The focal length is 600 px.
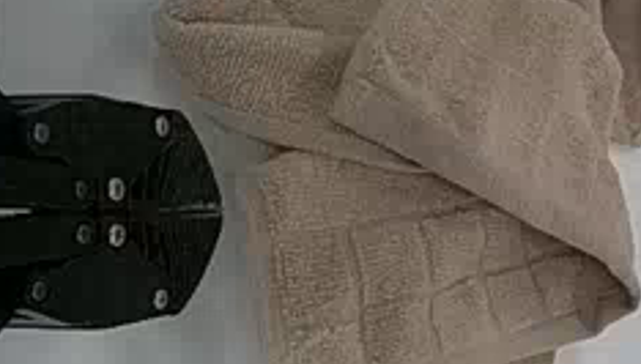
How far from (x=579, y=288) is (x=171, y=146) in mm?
185

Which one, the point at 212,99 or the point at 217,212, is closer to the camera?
the point at 217,212

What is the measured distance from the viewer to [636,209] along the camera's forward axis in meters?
0.347

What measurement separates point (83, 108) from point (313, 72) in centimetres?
9.7

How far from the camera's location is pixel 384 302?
0.221 metres

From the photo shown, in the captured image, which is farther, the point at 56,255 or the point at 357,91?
the point at 357,91

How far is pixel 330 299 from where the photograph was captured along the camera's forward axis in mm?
214

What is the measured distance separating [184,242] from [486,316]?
0.126 meters

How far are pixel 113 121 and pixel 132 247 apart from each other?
3.4cm

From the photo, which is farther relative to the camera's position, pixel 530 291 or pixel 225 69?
pixel 530 291

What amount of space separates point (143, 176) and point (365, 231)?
0.087 m

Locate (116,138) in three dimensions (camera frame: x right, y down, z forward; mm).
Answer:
(-52, -11, 165)

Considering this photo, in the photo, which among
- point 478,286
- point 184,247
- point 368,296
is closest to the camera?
point 184,247

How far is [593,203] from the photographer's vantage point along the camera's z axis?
24.0 cm

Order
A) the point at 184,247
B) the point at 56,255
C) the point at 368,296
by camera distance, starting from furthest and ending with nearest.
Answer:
the point at 368,296, the point at 184,247, the point at 56,255

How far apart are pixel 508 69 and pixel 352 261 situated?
110 millimetres

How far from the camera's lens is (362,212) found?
0.232 m

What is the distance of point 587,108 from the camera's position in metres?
0.268

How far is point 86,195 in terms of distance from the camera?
156mm

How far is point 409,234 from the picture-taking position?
0.760 feet

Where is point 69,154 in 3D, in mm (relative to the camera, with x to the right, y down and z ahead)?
(-58, -6, 152)

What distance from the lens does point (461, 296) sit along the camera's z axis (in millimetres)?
238

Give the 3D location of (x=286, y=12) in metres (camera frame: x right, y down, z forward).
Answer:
(-0.014, -0.076, 0.275)
